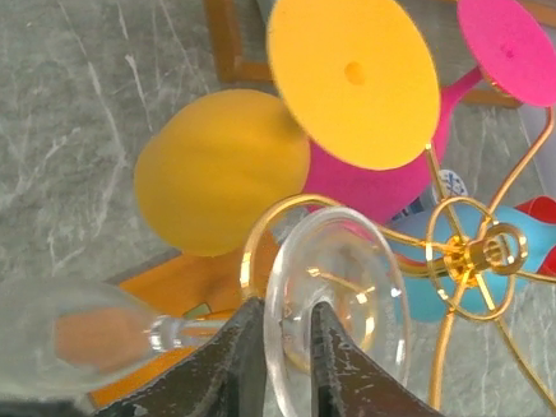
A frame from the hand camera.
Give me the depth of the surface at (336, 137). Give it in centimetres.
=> The depth of the surface at (336, 137) is 19 centimetres.
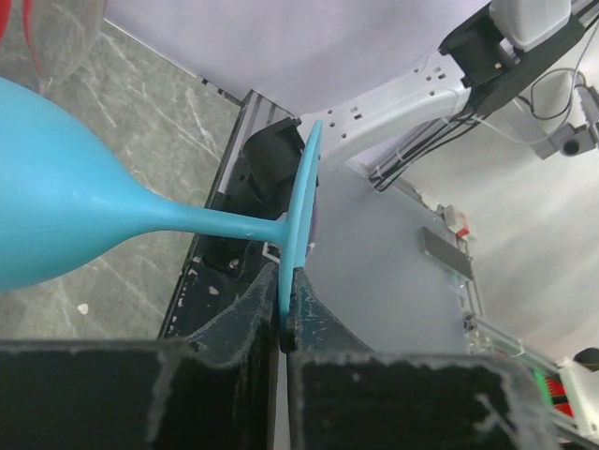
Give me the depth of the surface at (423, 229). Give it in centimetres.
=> The depth of the surface at (423, 229) is 82 centimetres.
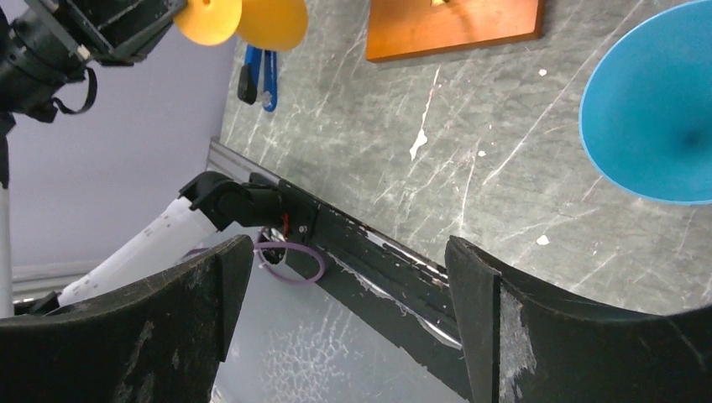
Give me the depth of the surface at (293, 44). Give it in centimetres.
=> The depth of the surface at (293, 44) is 43 centimetres.
